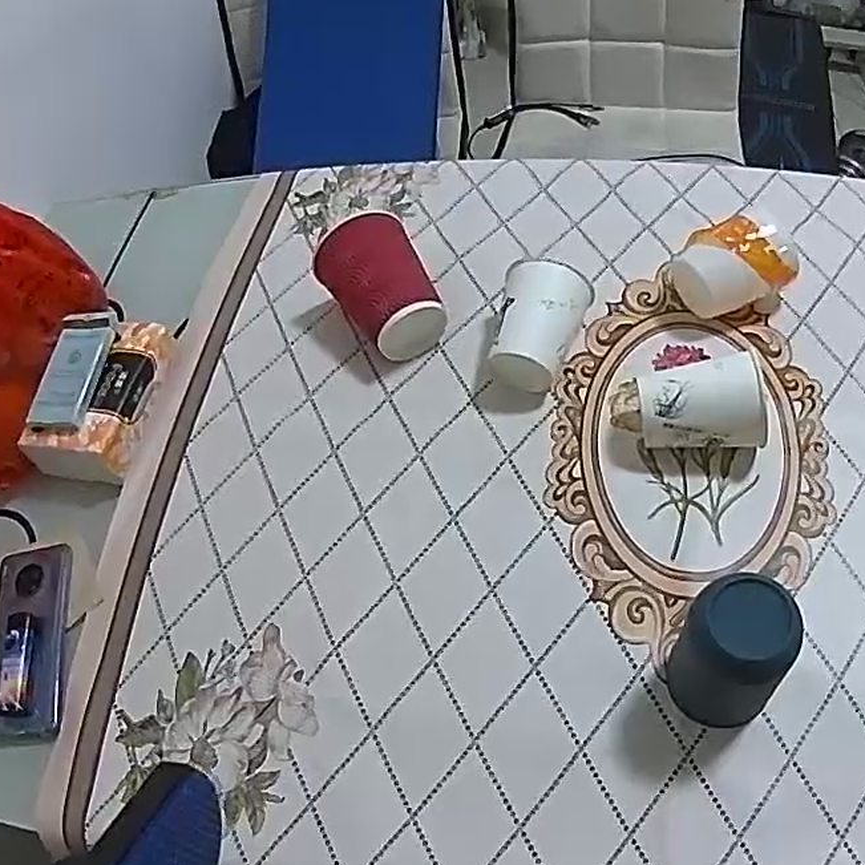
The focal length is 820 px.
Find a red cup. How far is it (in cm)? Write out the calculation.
Position in the image: (378, 283)
Endpoints: (342, 314), (422, 262)
Apparent size = √((422 − 342)² + (314 − 262)²) = 95 px
Real size ≈ 7.7 cm
Depth = focal length × real size ÷ apparent size = 820 × 7.7 ÷ 95 = 66.5 cm
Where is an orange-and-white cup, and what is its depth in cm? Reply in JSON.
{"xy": [734, 263], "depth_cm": 61.4}
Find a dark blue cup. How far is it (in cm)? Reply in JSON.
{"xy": [734, 649], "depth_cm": 42.1}
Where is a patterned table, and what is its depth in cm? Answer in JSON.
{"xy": [408, 666], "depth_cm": 53.0}
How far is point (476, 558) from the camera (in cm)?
56.7
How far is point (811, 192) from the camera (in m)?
0.749
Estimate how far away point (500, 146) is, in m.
1.269
